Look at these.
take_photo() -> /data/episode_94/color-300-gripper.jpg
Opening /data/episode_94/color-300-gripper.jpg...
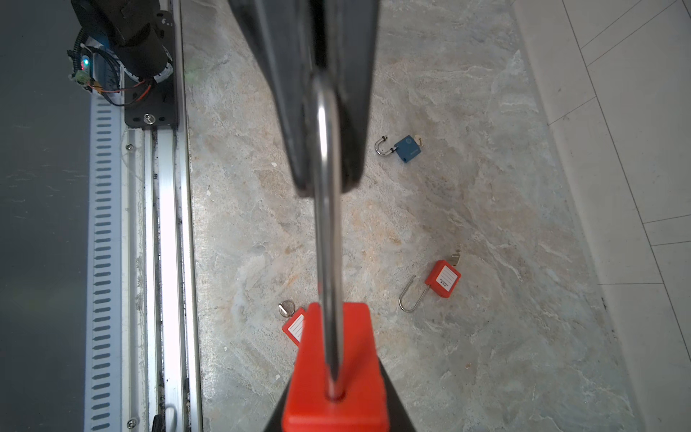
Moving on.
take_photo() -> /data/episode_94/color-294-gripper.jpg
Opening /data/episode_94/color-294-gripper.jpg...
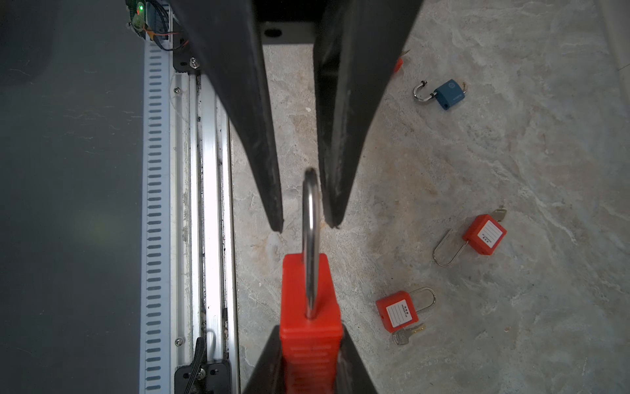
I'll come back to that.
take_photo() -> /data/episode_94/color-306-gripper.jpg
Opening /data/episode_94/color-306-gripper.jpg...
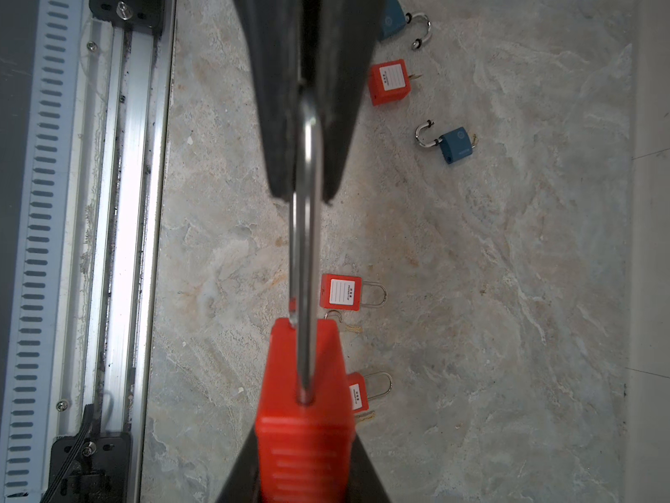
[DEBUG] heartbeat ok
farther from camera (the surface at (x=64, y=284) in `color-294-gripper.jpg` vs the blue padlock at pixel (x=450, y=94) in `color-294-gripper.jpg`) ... the blue padlock at pixel (x=450, y=94) in `color-294-gripper.jpg`
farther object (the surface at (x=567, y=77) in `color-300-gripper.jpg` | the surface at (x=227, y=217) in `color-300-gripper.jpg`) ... the surface at (x=567, y=77) in `color-300-gripper.jpg`
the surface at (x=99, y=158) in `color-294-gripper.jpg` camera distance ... 33 centimetres
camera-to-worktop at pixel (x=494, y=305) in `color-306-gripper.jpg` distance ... 44 centimetres
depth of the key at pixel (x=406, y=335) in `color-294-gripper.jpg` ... 33 centimetres
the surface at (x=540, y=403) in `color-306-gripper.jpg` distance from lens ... 46 centimetres
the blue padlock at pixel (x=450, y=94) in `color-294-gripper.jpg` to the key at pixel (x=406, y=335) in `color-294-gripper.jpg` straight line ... 37 centimetres
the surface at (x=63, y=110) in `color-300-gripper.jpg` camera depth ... 36 centimetres
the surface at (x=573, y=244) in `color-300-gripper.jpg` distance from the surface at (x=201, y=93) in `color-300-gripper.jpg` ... 74 centimetres
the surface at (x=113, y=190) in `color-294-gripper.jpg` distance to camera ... 33 centimetres
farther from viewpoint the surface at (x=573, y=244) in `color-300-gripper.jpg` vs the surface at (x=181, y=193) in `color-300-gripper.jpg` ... the surface at (x=573, y=244) in `color-300-gripper.jpg`
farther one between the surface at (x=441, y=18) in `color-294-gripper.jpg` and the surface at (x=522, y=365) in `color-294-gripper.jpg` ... the surface at (x=441, y=18) in `color-294-gripper.jpg`
